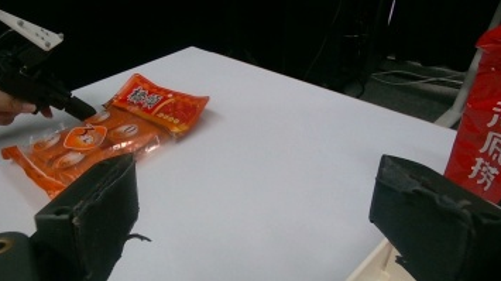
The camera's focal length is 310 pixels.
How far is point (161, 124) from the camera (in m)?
0.441
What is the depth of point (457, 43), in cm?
179.0
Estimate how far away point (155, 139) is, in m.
0.429
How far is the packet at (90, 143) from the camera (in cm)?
43.0
